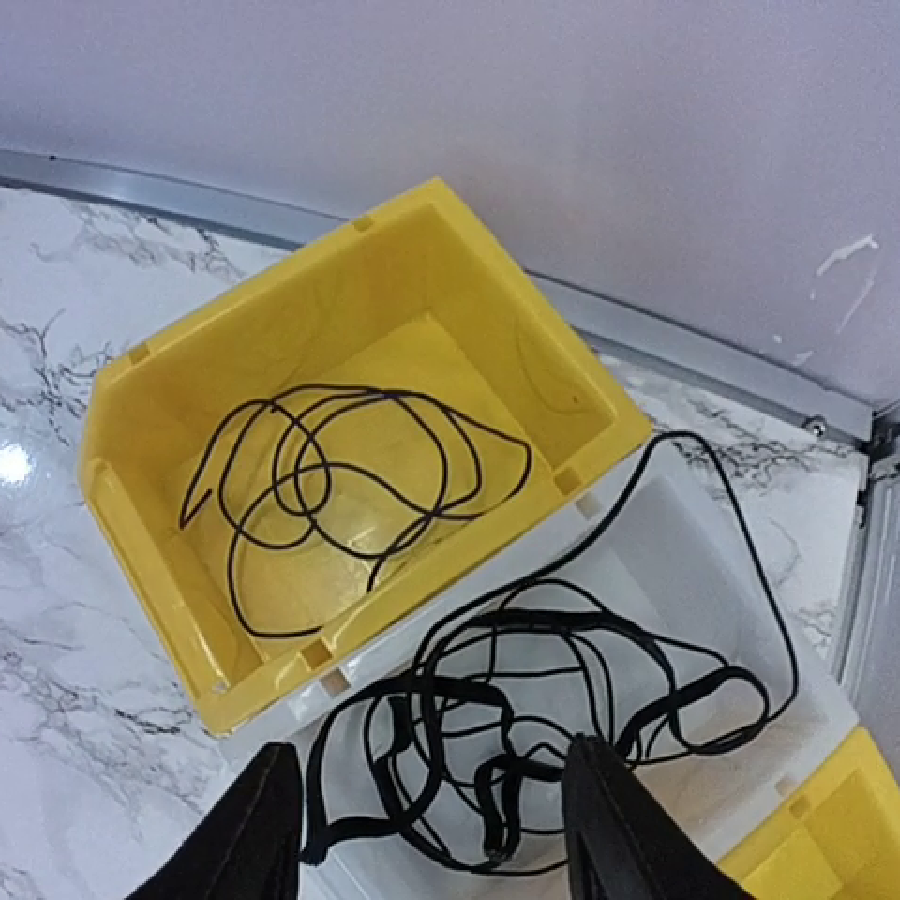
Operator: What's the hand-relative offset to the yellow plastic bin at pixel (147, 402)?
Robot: Left by 0.100 metres, up by 0.008 metres, forward by 0.138 metres.
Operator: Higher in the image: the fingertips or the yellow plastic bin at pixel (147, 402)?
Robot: The yellow plastic bin at pixel (147, 402).
